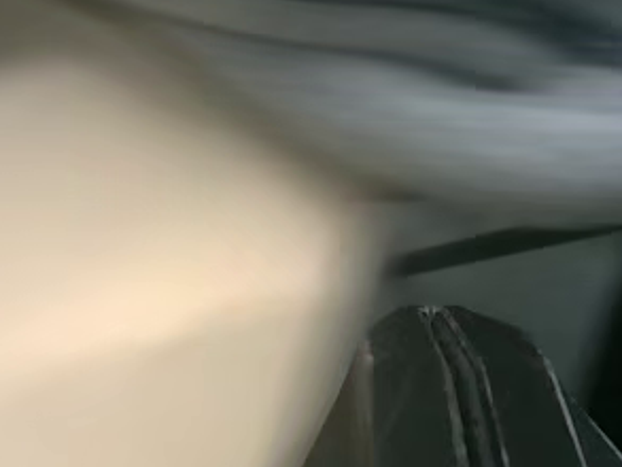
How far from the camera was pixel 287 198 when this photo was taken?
10.7 cm

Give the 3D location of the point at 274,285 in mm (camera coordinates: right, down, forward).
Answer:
(-4, 7, 105)

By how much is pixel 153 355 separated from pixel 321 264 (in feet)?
0.08

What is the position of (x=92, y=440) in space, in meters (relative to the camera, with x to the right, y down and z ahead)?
(-0.024, 0.022, 0.090)

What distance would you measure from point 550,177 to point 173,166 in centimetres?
4.7

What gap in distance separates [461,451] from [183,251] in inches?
1.98

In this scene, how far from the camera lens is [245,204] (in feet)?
0.35

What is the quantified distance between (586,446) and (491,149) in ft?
0.14

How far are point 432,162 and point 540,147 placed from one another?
1.3cm

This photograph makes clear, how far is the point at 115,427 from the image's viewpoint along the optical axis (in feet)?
0.30

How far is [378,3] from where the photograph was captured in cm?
10.0

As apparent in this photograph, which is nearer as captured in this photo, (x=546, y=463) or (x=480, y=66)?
(x=546, y=463)

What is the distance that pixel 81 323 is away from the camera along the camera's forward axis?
0.320ft

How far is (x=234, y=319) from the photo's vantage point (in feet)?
0.34

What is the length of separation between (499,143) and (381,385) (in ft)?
0.13

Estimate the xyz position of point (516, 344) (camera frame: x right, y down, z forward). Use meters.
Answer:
(0.019, 0.011, 0.078)

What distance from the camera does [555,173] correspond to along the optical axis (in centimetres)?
10.2

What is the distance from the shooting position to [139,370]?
96mm

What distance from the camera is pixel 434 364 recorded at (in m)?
0.08
